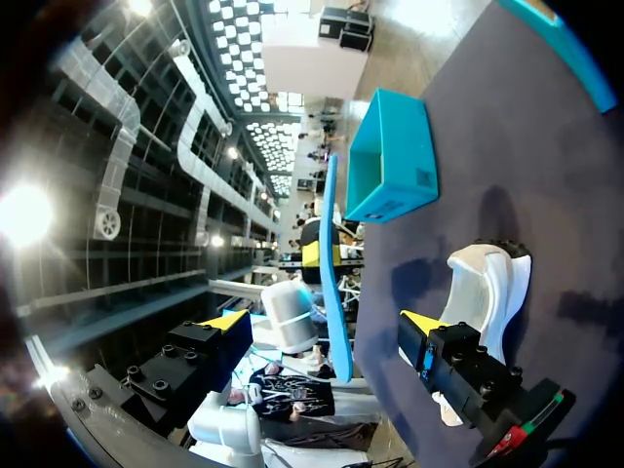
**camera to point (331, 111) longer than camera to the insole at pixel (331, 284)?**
yep

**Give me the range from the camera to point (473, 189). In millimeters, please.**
294 mm

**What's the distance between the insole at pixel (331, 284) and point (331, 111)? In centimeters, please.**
751.8 cm

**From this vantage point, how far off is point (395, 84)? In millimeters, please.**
2289 mm

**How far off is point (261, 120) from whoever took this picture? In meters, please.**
6.619 m

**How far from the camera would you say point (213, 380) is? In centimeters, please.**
5.9 cm

